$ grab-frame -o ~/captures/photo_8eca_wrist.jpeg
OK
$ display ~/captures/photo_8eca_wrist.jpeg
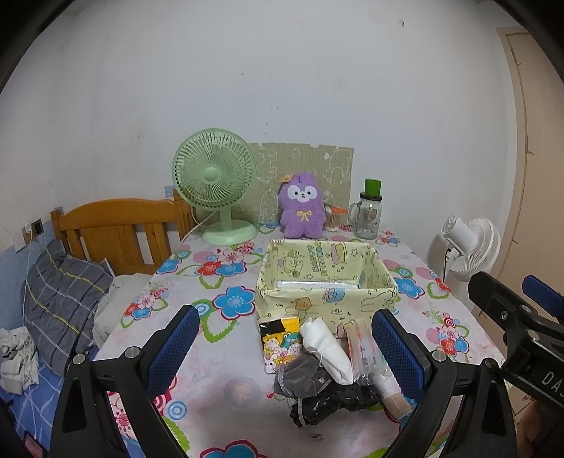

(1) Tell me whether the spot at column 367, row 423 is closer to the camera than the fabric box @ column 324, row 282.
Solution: yes
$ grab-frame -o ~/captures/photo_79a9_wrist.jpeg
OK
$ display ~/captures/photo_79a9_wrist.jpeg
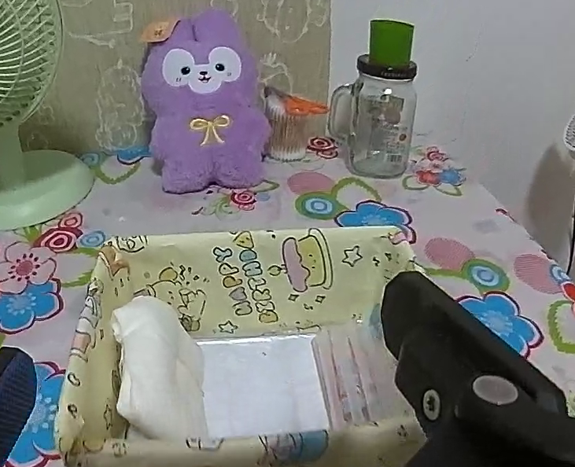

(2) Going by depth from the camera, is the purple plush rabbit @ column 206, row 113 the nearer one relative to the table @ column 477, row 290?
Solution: no
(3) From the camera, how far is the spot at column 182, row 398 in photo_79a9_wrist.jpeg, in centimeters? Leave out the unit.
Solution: 25.8
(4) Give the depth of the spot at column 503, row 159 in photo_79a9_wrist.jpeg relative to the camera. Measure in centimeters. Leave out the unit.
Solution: 81.0
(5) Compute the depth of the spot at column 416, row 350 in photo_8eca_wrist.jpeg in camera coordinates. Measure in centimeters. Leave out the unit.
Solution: 6.9
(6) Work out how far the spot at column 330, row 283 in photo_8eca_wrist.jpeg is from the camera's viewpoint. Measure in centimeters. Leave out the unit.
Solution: 42.2
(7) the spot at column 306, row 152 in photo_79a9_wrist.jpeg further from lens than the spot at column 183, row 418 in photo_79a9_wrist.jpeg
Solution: yes
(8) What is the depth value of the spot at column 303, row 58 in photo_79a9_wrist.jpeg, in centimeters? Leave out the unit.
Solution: 63.2
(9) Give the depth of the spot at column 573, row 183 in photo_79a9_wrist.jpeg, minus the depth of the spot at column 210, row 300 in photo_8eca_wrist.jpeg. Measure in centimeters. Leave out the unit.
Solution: 49.8
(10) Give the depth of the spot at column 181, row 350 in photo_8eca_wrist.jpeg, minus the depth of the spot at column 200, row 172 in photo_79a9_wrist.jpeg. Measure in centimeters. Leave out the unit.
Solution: -44.3
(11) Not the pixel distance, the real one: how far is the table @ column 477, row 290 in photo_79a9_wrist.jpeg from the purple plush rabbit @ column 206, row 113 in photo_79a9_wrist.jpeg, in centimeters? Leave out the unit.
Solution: 33.5
